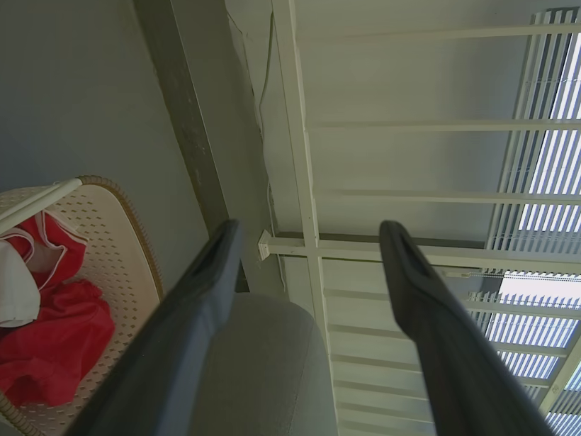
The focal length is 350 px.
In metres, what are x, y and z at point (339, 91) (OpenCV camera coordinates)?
(0.142, -0.366, 0.987)

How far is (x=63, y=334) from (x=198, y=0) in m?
0.65

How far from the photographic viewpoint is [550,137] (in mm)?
763

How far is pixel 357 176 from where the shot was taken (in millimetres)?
1092

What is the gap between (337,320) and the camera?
127.1 cm

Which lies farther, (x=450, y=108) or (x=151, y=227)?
(x=450, y=108)

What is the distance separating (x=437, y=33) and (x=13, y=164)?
2.313ft

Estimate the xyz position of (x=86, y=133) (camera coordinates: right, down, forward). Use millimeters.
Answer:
(-313, -130, 531)

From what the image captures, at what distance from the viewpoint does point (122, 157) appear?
607mm

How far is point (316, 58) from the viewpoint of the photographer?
944mm

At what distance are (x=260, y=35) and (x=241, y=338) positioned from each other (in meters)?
0.74

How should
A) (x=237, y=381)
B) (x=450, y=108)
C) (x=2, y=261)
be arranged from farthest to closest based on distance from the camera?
(x=450, y=108) > (x=237, y=381) > (x=2, y=261)

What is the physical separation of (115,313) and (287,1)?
645mm

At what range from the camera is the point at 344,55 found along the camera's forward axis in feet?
3.04

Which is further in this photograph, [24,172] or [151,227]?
[151,227]

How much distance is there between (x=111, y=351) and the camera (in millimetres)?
491

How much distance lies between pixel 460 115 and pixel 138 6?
82.2 cm

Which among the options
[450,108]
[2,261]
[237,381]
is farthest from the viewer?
[450,108]

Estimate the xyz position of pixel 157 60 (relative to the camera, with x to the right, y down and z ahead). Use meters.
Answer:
(-0.256, -0.304, 0.663)

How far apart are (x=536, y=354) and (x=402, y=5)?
115.0cm

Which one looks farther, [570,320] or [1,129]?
[570,320]

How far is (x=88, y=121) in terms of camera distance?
535 mm

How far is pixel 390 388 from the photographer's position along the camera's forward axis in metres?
1.41
